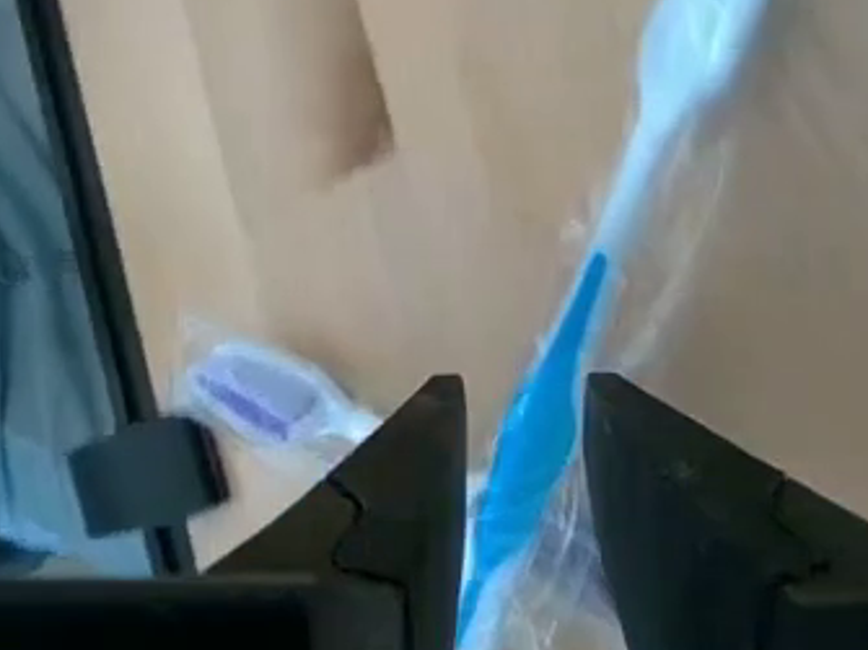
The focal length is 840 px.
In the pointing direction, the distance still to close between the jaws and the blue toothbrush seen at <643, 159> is 3.9 centimeters.
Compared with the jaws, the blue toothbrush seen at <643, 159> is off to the right.
